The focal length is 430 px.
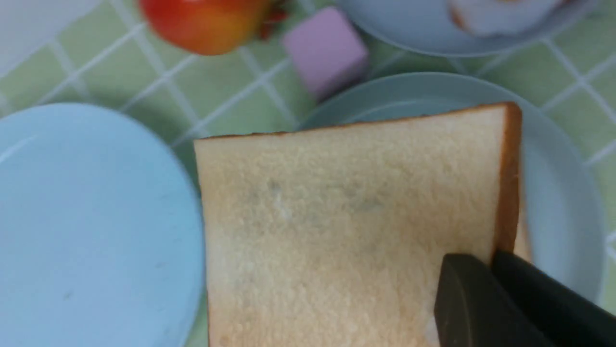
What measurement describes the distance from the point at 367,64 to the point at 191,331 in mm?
187

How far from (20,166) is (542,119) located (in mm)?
317

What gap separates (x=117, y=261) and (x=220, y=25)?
15.4 cm

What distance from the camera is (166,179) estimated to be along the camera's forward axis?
10.56 inches

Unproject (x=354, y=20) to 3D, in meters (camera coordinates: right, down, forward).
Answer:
(0.026, -0.092, 0.253)

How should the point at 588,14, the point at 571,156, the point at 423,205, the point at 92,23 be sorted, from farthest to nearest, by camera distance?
the point at 92,23
the point at 588,14
the point at 571,156
the point at 423,205

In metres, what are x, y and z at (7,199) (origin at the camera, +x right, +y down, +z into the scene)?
(-0.196, 0.013, 0.281)

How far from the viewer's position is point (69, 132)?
10.92 inches

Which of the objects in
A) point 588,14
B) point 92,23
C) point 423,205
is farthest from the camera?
point 92,23

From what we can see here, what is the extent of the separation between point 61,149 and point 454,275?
0.266 metres

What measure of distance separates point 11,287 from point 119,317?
0.246 ft

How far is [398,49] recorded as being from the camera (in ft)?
0.870

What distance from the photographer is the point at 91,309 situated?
0.265 meters

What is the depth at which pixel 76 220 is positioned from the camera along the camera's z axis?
10.80 inches

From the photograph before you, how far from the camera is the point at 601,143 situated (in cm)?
24.5

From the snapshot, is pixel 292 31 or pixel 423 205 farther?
pixel 292 31

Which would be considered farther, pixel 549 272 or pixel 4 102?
pixel 4 102

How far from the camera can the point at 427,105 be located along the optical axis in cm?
25.3

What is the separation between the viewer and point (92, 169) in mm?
277

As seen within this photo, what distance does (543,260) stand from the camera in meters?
0.237

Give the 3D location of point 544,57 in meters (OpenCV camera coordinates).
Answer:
(0.137, -0.071, 0.255)

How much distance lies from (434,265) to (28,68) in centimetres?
30.7

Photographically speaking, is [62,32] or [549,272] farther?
[62,32]
